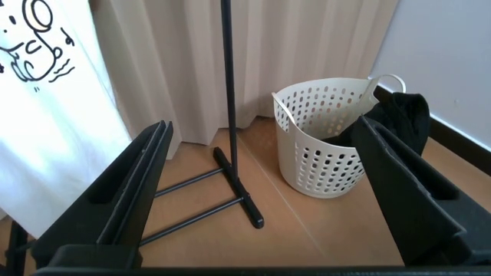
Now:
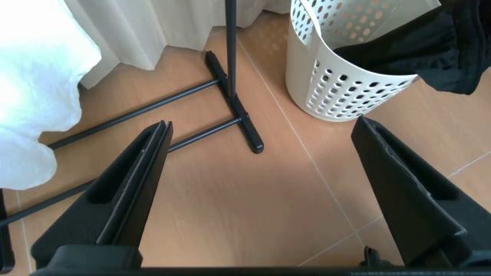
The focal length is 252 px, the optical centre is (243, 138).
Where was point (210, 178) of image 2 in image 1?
[216, 252]
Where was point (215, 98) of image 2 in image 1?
[221, 183]
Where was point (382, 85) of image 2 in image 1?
[348, 156]
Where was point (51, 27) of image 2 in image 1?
[115, 121]
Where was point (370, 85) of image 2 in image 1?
[339, 157]
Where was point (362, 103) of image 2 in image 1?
[340, 176]
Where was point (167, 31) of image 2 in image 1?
[183, 130]
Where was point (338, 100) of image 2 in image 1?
[320, 173]
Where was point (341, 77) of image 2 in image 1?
[316, 153]
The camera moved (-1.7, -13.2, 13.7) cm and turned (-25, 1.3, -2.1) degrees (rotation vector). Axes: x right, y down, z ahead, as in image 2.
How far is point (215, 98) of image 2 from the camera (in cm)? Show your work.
Match in image 1: (221, 183)
Lens distortion: small
With the camera's turn undone = (221, 183) rotated by (25, -1.3, 2.1) degrees = (215, 70)
Disparity in y = 70 - 98 = -28 px
Pixels from centre = 70 - 138 = -68 px
Depth = (focal length * move down - pixels from centre * move ahead) / disparity = (252 * (-13.2) - (-68) * 13.7) / (-28) = (-3326.4 - (-931.6)) / (-28) = -2394.8 / (-28) = 85.5 cm
